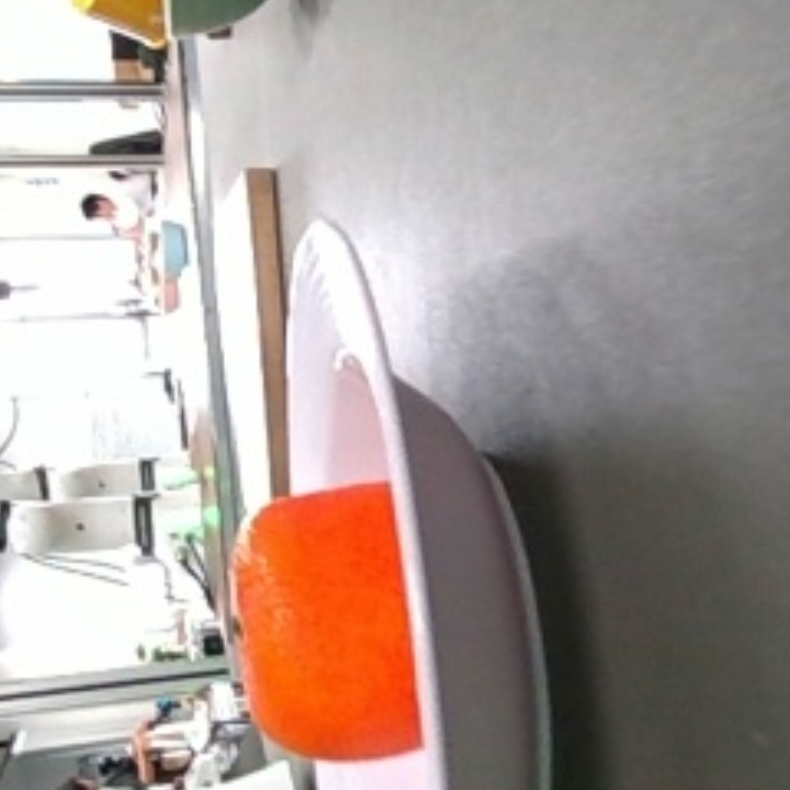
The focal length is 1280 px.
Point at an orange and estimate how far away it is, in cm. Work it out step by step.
Location: (330, 627)
Edge pixels: (305, 494), (344, 761)
Size in pixels = sqrt((344 - 305)^2 + (761 - 494)^2) = 270 px
Physical size ≈ 6.1 cm
Distance from the camera = focal length * physical size / size in pixels = 1280 * 6.1 / 270 = 28.9 cm
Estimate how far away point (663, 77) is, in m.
0.182
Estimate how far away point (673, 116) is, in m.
0.181
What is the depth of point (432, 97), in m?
0.324
